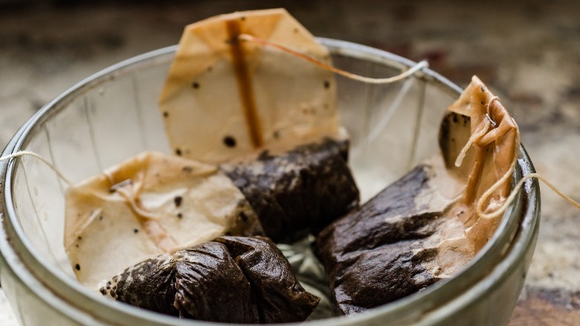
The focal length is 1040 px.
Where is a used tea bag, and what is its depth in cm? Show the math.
Pixel: (425, 211)
Edge pixels: (338, 307), (512, 119)
Size in pixels = sqrt((512 - 338)^2 + (307 - 119)^2) = 256 px
True size: about 5.7 cm
Distance = focal length * true size / size in pixels = 1040 * 5.7 / 256 = 23.2 cm
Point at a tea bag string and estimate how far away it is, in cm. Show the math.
Pixel: (334, 68)
Edge pixels: (238, 37), (428, 65)
Size in pixels = sqrt((428 - 238)^2 + (65 - 37)^2) = 192 px
True size: about 4.9 cm
Distance = focal length * true size / size in pixels = 1040 * 4.9 / 192 = 26.5 cm
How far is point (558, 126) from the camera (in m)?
0.332
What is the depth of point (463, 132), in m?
0.241
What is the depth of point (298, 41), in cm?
27.1
